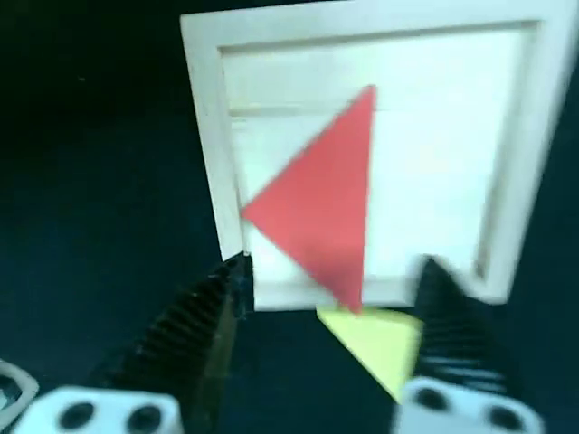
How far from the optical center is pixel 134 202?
175mm

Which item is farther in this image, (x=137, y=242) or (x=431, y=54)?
(x=137, y=242)

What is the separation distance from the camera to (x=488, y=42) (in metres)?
0.140

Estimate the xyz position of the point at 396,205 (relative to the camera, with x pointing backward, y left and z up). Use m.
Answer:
(-0.171, -0.047, 0.002)

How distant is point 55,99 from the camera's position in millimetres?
155

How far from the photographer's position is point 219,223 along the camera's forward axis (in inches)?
6.96

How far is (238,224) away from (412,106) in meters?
0.084

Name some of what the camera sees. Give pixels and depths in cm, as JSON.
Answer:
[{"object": "yellow triangle", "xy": [380, 344], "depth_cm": 20.5}, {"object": "large red triangle", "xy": [326, 212], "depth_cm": 17.3}]

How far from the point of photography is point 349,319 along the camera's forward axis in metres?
0.198

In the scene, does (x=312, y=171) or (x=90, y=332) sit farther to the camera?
(x=90, y=332)

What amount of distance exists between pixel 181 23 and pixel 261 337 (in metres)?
0.147

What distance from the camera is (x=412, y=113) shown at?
0.502 feet

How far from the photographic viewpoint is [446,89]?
0.487 ft

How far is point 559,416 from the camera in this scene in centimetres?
23.5

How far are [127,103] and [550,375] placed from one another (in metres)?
0.247

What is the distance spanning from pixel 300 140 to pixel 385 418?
174 mm

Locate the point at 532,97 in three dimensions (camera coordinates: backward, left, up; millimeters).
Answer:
(-147, -88, 40)

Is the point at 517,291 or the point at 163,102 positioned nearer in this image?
the point at 163,102
